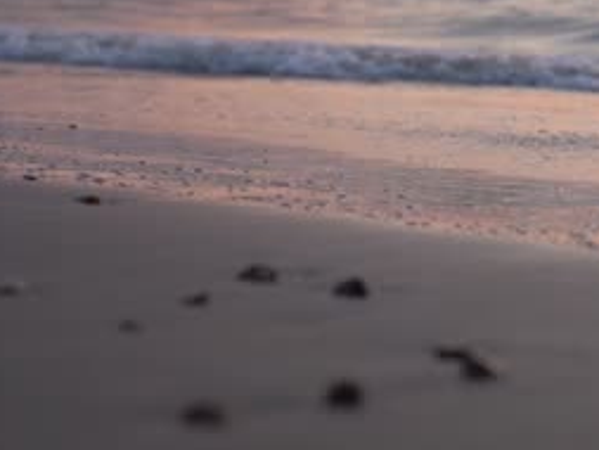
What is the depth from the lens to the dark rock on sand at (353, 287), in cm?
373.1
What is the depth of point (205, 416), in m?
2.627
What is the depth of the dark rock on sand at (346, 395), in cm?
279.5
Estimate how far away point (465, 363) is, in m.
3.067
